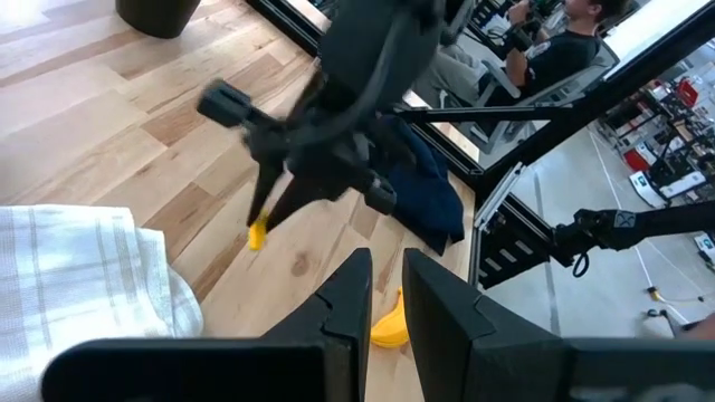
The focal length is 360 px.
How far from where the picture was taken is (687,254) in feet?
16.144

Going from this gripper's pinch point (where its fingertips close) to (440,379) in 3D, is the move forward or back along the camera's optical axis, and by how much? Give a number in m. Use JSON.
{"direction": "back", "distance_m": 0.035}

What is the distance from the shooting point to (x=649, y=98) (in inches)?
194.58

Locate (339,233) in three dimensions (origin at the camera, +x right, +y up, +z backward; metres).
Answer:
(-0.027, -0.040, -0.485)

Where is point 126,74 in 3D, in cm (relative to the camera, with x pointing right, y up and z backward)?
(-27.7, 15.5, -42.7)

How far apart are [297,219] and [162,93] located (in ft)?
0.746

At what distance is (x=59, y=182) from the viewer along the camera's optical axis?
1.055ft

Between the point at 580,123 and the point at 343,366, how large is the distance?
71.4cm

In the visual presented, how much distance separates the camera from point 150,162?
0.383 meters

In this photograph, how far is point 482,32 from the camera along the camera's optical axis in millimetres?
1740

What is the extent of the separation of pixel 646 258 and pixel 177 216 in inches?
203.73

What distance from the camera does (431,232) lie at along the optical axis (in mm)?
585

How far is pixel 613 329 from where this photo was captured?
291.5 centimetres

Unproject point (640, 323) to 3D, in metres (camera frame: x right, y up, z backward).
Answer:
(2.579, -1.092, -3.284)

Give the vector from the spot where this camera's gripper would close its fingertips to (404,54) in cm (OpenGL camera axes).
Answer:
(1.6, 10.4, -9.6)

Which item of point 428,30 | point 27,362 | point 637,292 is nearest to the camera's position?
point 428,30

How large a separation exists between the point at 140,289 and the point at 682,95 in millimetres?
6329

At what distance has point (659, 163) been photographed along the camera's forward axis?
15.684ft

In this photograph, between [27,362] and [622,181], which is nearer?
[27,362]

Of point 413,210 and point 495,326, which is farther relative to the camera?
point 413,210

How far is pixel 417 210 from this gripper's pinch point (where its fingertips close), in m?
0.461

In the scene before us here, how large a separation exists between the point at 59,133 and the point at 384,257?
39.1cm

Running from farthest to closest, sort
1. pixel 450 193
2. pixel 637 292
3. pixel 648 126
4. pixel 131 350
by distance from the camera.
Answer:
pixel 648 126 → pixel 637 292 → pixel 450 193 → pixel 131 350

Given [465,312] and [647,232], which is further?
[647,232]

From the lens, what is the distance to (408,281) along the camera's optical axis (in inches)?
3.80

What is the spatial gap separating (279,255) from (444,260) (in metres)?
0.284

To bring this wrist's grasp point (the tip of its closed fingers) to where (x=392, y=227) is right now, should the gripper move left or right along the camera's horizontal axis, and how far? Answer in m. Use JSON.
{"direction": "right", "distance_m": 0.040}
